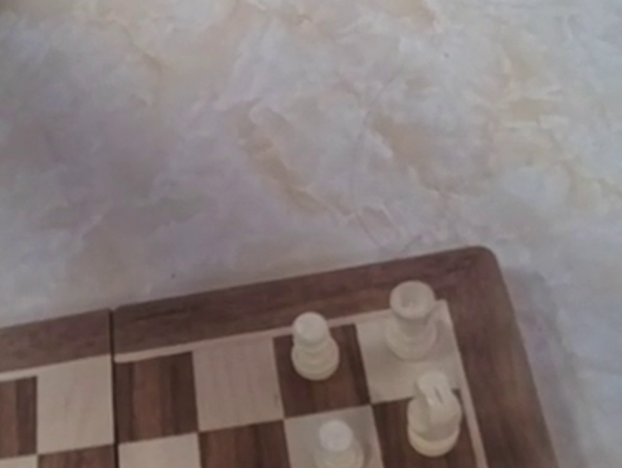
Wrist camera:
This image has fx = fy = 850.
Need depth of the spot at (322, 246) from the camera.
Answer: about 346 mm
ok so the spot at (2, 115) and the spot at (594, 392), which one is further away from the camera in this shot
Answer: the spot at (2, 115)
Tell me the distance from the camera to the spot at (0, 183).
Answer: about 382 mm
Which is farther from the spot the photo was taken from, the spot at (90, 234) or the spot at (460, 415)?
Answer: the spot at (90, 234)
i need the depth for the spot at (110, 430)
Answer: about 284 mm
